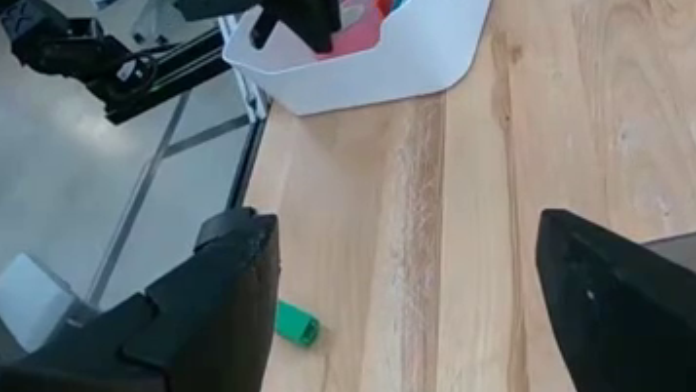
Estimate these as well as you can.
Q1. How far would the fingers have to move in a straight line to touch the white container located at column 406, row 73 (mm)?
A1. About 344mm

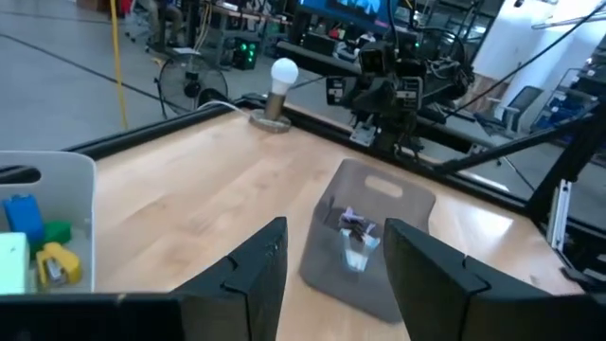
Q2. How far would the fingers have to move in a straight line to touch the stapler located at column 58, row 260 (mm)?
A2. About 257mm

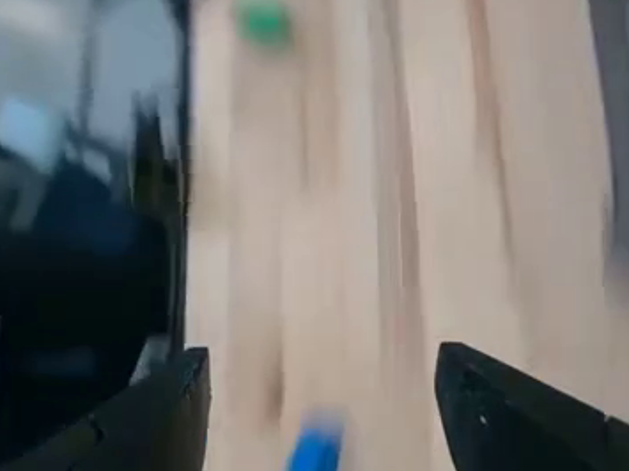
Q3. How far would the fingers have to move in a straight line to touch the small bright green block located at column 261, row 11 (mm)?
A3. About 343mm

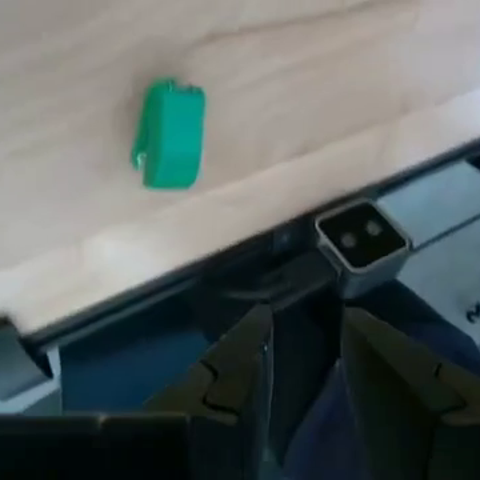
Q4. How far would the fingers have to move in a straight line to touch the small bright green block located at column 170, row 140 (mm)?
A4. About 83mm

